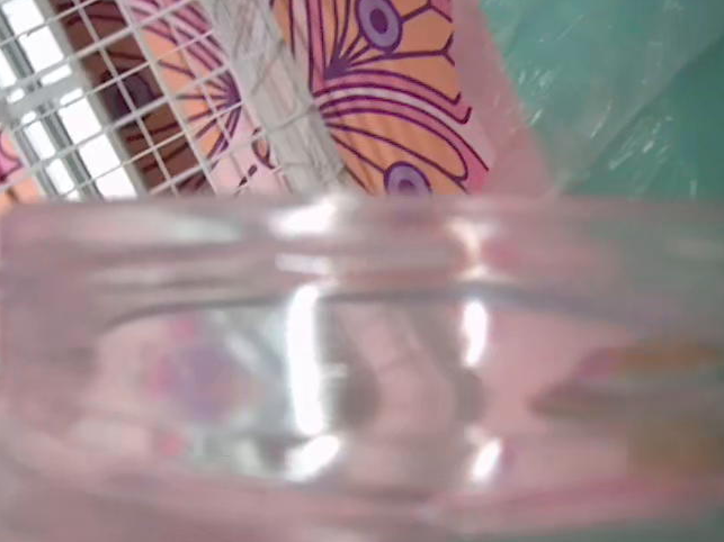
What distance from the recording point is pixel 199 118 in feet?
1.100

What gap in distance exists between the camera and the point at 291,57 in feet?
1.088

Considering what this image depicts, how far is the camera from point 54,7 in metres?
0.301

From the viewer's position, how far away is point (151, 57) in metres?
0.312

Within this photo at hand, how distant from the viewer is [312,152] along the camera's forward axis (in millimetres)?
341

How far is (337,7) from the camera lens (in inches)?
13.20

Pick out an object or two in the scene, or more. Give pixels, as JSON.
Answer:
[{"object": "lidless clear jar", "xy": [416, 408]}]

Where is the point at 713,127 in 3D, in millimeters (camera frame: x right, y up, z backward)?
(99, 38, -205)

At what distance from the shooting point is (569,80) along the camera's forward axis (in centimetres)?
20.5

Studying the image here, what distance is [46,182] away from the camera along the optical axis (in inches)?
11.29
